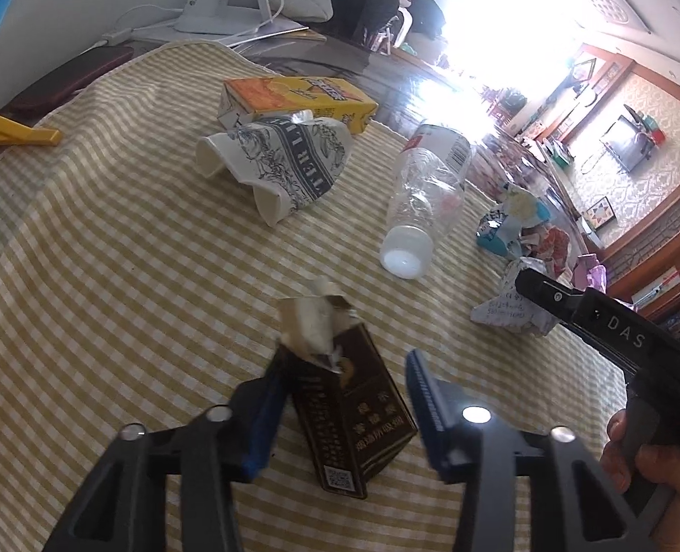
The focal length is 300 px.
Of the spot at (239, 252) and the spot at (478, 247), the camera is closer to the spot at (239, 252).
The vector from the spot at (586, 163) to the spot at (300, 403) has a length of 392.6 centimetres.
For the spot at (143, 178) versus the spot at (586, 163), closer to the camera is the spot at (143, 178).
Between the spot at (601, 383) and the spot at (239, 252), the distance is 39.0 centimetres.
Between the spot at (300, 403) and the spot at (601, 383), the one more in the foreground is the spot at (300, 403).
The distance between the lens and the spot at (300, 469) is 10.9 centimetres.
